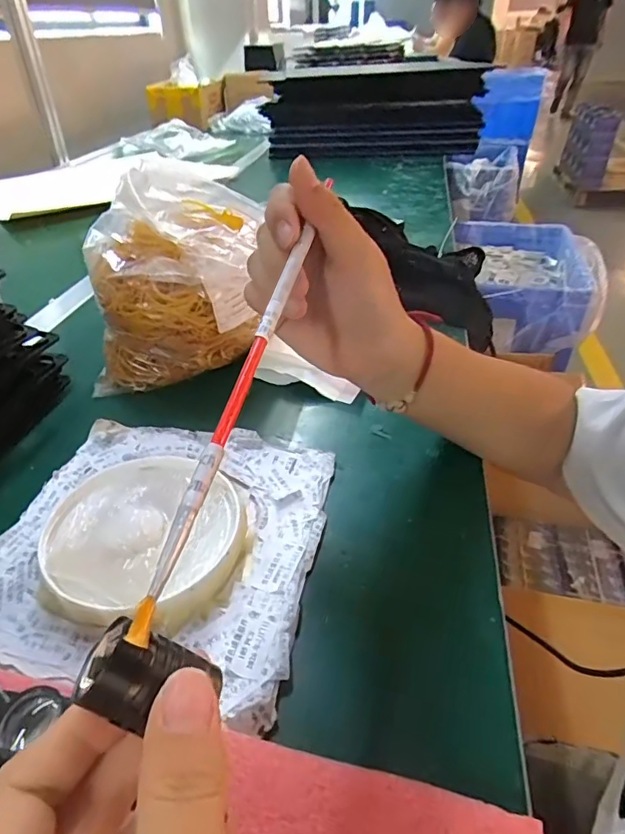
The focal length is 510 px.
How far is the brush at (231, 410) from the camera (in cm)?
19.3
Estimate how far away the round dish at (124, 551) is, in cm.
32.0
